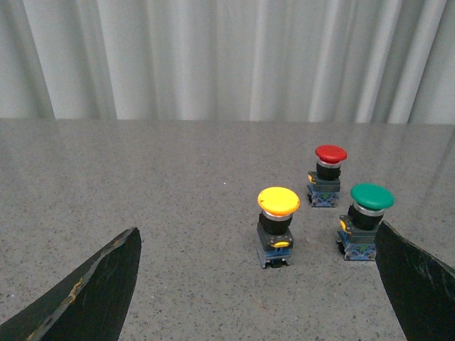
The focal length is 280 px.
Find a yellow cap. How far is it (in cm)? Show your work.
Position in the image: (280, 202)
Opposite edges: (257, 201), (299, 201)
Size in pixels = 299 − 257 = 42 px
True size ≈ 3.8 cm
Depth = focal length × true size ÷ size in pixels = 280 × 3.8 ÷ 42 = 25.3 cm
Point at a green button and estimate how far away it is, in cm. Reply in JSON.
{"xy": [370, 195], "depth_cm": 27.0}
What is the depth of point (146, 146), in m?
0.548
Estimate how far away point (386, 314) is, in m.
0.241
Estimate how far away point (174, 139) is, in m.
0.579
